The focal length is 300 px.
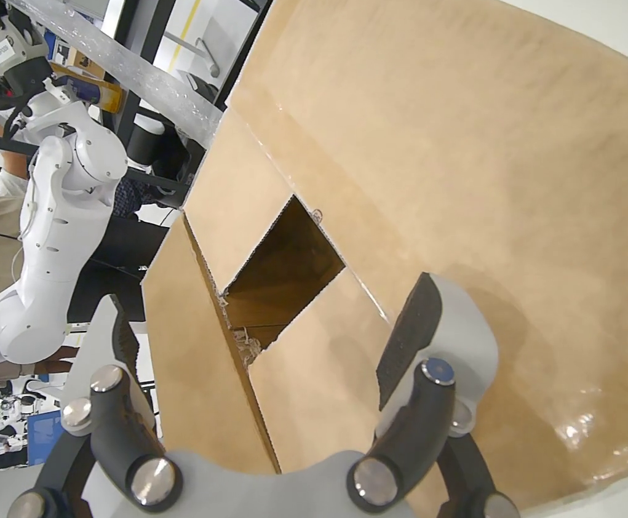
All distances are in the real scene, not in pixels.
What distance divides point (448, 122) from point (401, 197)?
34 millimetres

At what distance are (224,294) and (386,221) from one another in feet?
0.509

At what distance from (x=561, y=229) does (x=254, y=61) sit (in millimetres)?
216

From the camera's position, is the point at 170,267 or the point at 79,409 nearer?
the point at 79,409

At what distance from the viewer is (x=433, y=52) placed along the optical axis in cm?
12.8

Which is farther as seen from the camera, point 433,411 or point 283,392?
point 283,392

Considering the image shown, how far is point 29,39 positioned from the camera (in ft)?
1.008

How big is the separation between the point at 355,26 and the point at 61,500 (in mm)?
218

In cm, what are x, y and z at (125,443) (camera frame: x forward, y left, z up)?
(5.9, 4.2, -4.2)

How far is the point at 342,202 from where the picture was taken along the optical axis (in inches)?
6.07

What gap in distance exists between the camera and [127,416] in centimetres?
6.5

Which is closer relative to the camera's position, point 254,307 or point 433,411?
point 433,411

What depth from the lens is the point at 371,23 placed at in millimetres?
150

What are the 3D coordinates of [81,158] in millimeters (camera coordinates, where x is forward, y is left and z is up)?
(352, 306, 130)

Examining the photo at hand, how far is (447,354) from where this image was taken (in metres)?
0.083

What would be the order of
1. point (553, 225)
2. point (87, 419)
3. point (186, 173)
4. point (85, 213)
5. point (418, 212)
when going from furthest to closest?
point (186, 173) > point (85, 213) > point (418, 212) > point (553, 225) > point (87, 419)

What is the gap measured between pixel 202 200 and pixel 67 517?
24.2 cm

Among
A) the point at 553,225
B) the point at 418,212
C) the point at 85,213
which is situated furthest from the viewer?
the point at 85,213

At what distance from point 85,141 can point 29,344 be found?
338 millimetres

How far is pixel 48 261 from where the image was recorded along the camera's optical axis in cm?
38.1

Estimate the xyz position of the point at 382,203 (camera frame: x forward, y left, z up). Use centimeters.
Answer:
(14.0, -3.0, 2.3)

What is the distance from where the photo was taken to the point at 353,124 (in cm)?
15.3

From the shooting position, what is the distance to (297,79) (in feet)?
0.602
